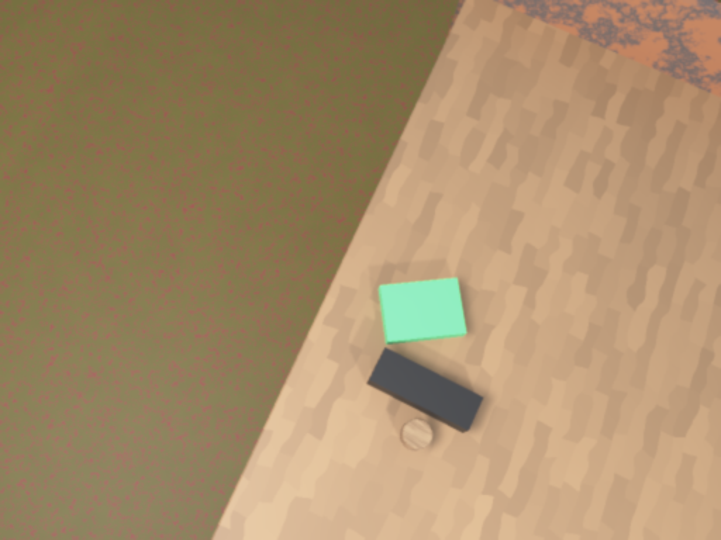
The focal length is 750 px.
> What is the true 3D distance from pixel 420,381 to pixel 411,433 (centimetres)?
6.0cm
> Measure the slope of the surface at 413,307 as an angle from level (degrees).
0°
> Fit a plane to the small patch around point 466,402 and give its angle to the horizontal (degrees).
0°
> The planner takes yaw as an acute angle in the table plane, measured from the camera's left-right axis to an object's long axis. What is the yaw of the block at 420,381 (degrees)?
27°
